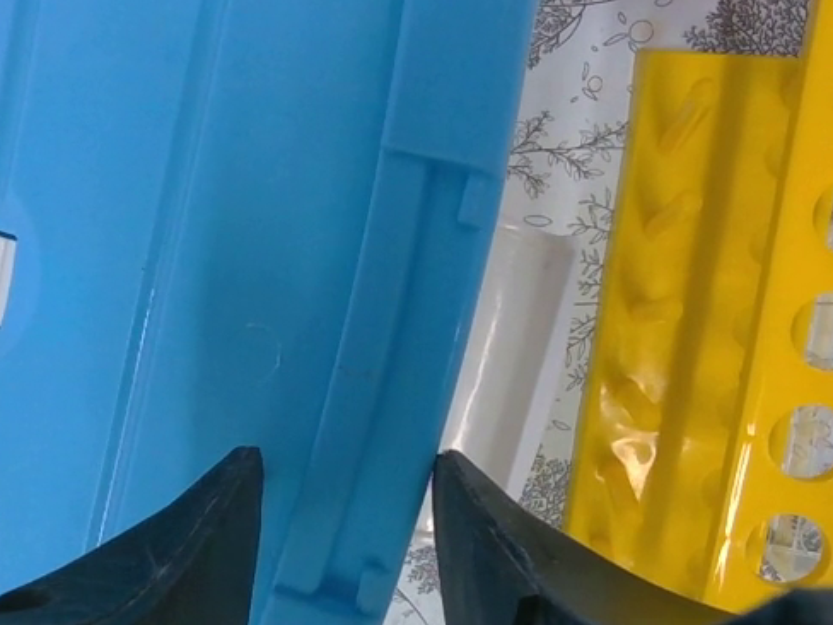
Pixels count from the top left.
Pushing the long yellow holed rack at column 722, row 265 to the blue lid moves it, in depth from the camera, closer
The horizontal direction the long yellow holed rack at column 722, row 265 must move in the image to reach the blue lid is left.
